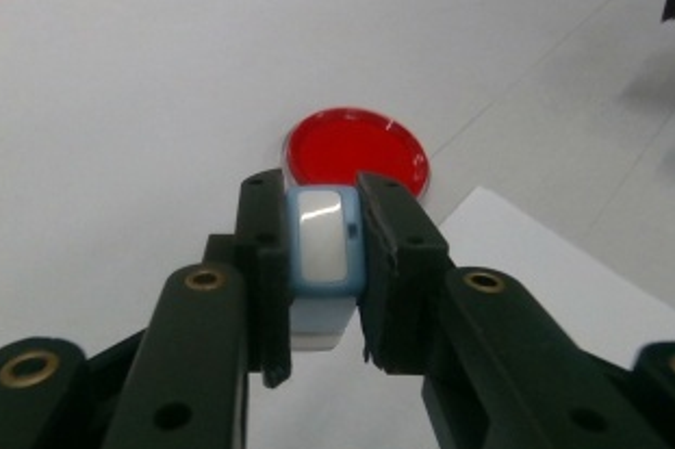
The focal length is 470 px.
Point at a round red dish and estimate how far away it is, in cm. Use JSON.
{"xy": [348, 142], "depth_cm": 25.7}
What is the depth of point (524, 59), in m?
0.35
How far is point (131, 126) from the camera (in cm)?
26.4
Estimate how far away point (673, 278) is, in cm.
24.2
